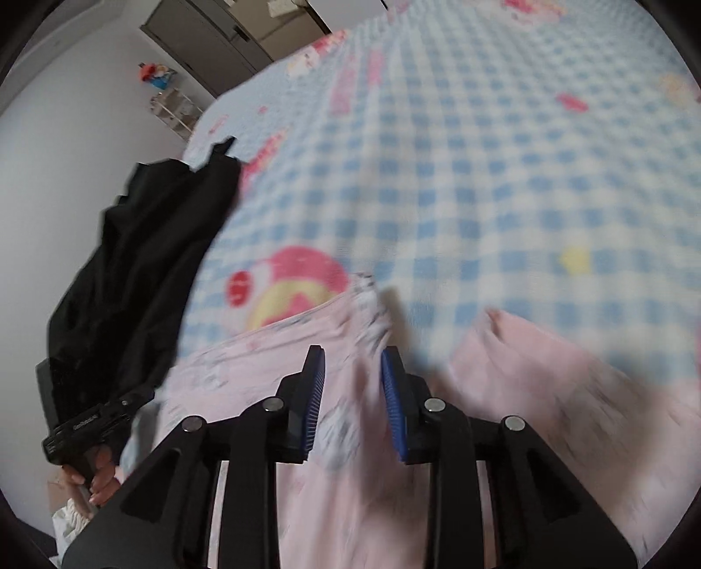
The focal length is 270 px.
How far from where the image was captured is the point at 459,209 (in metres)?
0.162

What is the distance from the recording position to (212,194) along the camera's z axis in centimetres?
36.8

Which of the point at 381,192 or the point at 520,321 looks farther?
the point at 381,192

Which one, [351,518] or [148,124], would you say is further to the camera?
[148,124]

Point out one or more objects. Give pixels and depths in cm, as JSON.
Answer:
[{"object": "pink printed pajamas", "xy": [520, 376], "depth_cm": 9.7}, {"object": "checked bedspread", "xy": [482, 175], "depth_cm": 16.3}]

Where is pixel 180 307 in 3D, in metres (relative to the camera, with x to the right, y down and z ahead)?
(-0.214, 0.023, 0.297)

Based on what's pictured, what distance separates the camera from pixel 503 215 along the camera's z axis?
0.144 metres

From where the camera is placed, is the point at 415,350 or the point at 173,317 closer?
the point at 415,350

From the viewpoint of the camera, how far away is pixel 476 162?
170 millimetres

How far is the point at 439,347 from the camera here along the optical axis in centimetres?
13.0

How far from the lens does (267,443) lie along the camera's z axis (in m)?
0.064

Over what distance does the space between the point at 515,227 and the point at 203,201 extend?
0.406 meters

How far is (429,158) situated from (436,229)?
0.070 metres

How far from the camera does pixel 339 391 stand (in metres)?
0.129

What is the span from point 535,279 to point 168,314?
0.374m

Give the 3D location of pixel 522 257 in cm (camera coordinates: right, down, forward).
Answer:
(9.5, -1.8, 12.7)

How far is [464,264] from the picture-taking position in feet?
0.475

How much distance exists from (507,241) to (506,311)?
44 millimetres
